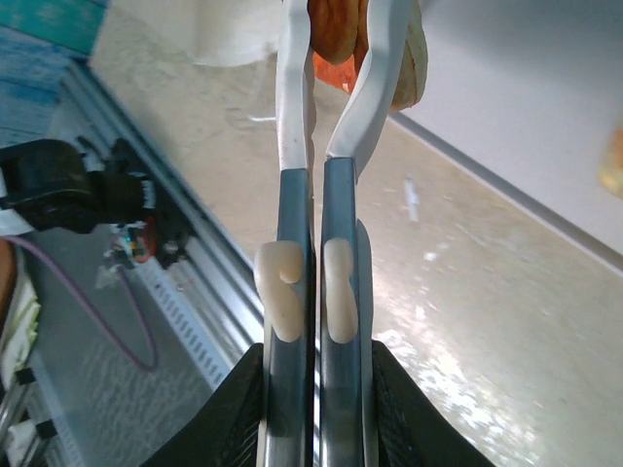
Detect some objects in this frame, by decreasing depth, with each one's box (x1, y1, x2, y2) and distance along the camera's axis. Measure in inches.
- tan round object: [0, 238, 17, 332]; 25.4 in
- tan round object: [611, 126, 623, 169]; 7.5 in

